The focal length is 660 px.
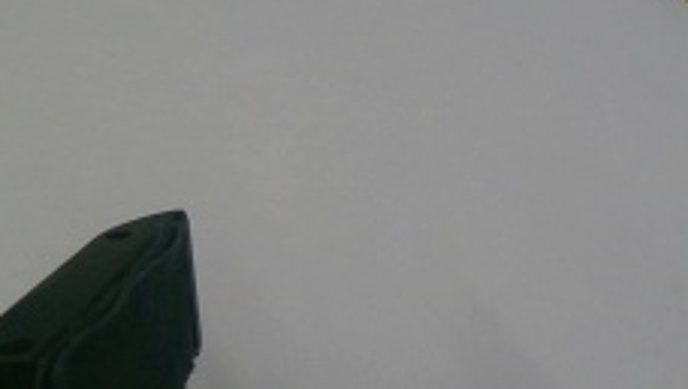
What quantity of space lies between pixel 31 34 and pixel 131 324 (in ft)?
0.514

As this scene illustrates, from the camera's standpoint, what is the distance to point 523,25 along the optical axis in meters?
0.311

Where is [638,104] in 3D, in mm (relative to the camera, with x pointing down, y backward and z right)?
(-43, -295, 138)

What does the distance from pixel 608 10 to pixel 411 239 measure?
24.1 centimetres

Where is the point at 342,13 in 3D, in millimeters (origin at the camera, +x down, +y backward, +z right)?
(-73, -265, 0)

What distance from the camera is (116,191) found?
174 mm

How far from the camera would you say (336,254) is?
0.594 feet

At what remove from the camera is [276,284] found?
16.9 cm

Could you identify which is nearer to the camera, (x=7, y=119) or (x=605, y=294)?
(x=7, y=119)

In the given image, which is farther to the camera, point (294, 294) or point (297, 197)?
point (297, 197)

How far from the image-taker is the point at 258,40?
0.771ft

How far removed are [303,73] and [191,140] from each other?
0.177 feet

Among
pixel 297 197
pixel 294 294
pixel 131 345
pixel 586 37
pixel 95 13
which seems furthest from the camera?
pixel 586 37

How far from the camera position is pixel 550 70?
0.948 feet

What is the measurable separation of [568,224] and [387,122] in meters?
0.072

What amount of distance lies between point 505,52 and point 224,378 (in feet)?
0.653

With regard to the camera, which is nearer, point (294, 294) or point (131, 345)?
point (131, 345)

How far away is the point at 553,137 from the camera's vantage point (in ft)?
0.831

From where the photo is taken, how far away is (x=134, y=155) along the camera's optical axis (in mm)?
184

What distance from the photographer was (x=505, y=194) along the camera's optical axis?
0.220 meters

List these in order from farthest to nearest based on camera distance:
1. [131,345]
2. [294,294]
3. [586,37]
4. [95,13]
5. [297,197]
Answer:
1. [586,37]
2. [95,13]
3. [297,197]
4. [294,294]
5. [131,345]

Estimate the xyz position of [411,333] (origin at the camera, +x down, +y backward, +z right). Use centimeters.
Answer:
(3.6, -17.1, 1.8)
